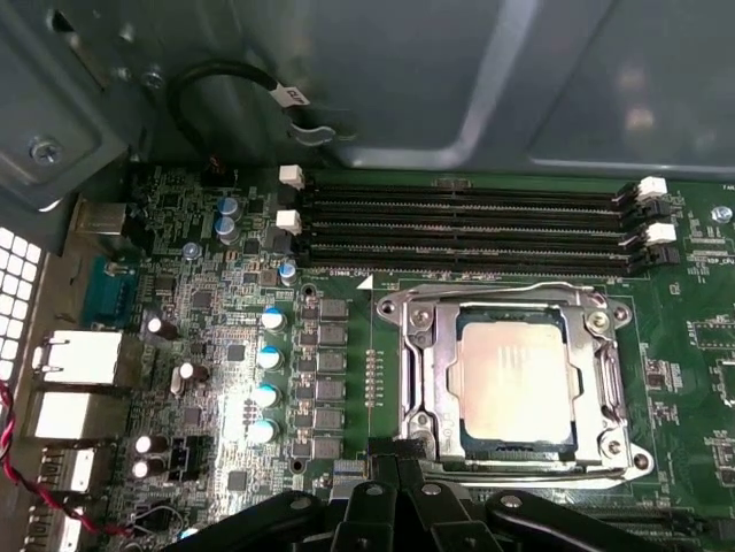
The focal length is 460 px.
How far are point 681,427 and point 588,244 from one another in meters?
0.078

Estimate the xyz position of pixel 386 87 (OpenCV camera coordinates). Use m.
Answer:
(0.007, -0.069, 0.161)

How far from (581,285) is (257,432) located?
138 mm

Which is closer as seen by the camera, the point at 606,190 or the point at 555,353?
the point at 555,353

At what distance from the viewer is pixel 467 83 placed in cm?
15.8

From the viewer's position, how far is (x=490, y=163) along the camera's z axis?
0.648 feet

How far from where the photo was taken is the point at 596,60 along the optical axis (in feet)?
0.464

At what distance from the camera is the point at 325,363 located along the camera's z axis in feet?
0.554

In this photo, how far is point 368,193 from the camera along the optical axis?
0.640 ft

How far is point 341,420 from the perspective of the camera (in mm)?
165

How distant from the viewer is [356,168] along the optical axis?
0.666 feet

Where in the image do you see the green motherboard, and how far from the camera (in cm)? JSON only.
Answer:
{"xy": [230, 345], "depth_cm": 17.7}

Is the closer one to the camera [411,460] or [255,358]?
[411,460]

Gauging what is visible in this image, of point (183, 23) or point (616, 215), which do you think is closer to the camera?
point (183, 23)

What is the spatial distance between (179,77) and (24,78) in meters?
0.045

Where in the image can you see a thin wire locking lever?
[516,289]

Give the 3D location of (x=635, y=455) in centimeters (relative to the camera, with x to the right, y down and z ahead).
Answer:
(10.0, 6.5, 16.7)

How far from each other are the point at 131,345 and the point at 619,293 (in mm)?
189

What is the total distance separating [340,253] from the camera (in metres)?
0.187
